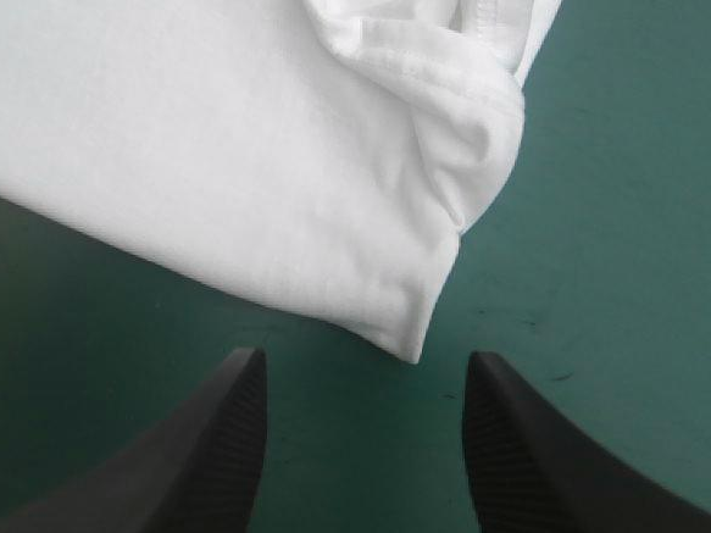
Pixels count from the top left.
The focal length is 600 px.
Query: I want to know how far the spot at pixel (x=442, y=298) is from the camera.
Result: 234 millimetres
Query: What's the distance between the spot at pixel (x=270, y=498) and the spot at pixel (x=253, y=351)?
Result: 133 millimetres
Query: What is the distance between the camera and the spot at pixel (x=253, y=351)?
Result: 117 millimetres
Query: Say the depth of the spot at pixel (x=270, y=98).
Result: 236 millimetres
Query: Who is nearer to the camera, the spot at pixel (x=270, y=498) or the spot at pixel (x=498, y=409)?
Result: the spot at pixel (x=498, y=409)
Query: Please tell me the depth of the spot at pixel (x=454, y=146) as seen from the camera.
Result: 220 millimetres
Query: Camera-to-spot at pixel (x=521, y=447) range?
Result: 88 millimetres
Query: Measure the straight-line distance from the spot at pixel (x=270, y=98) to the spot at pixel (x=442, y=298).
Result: 104 millimetres
